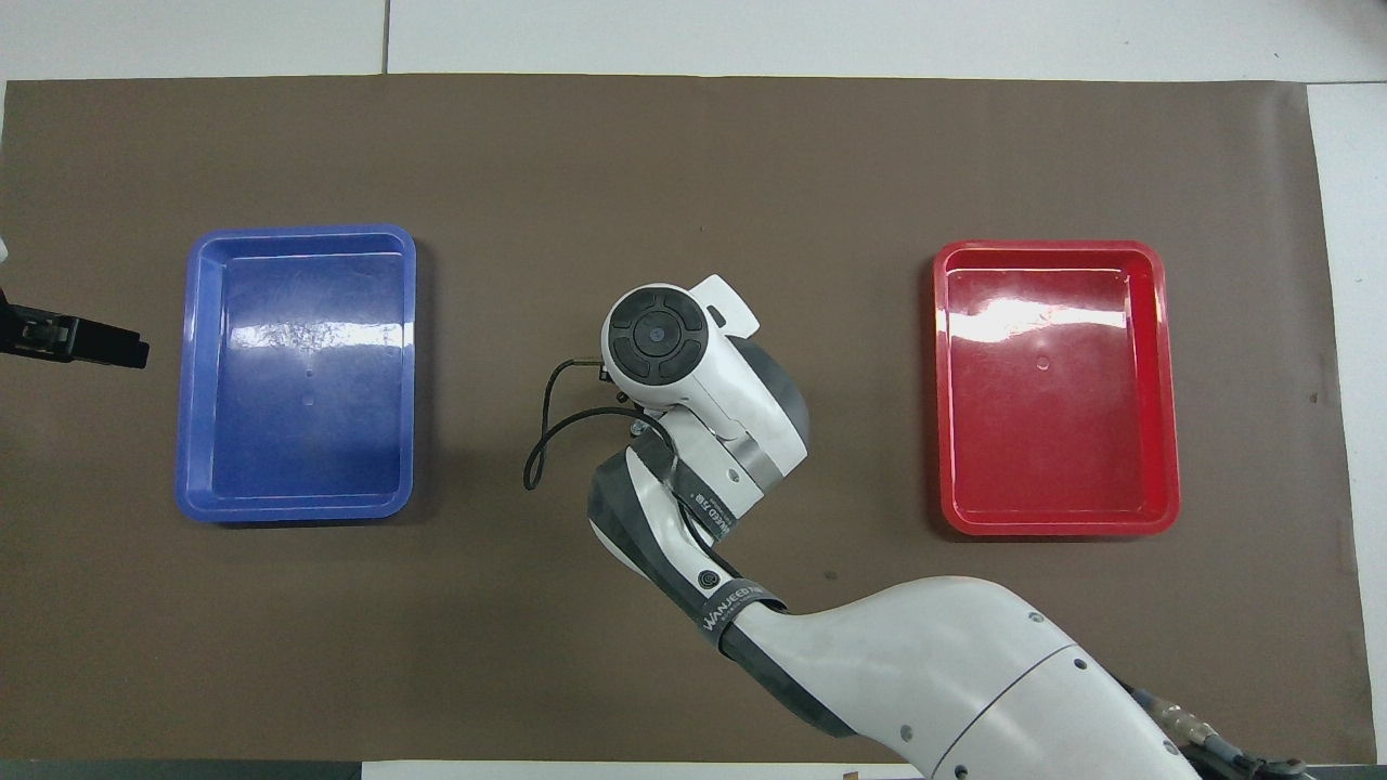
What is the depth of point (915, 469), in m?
0.847
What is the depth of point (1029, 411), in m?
0.850
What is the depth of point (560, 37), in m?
0.912
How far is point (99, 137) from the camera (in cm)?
90.7
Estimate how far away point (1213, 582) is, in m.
0.837
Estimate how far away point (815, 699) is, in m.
0.421
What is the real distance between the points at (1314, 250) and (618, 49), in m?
0.865
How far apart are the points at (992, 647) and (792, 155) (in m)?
0.657
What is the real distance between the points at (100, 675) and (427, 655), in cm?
36.0
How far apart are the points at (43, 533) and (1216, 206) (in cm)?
141.2
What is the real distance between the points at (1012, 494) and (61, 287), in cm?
113.7
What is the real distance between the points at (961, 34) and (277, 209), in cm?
85.4
